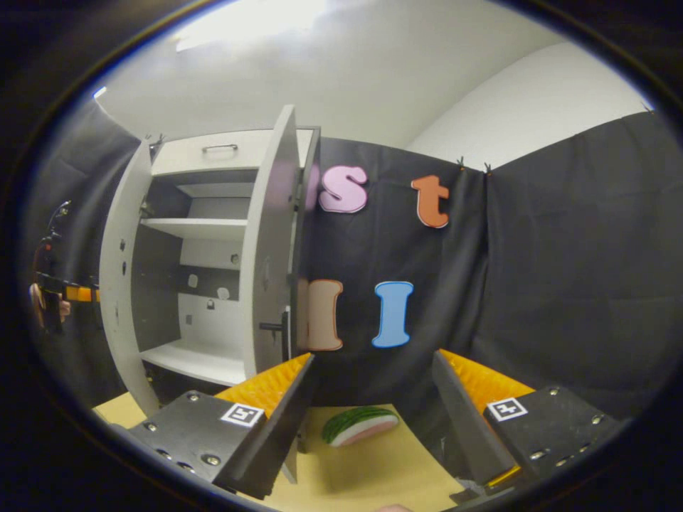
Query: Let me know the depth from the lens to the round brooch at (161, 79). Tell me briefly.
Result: This photo doesn't show any round brooch.
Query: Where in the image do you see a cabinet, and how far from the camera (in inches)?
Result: (198, 235), 25.6 inches
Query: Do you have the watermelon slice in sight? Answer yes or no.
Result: Yes.
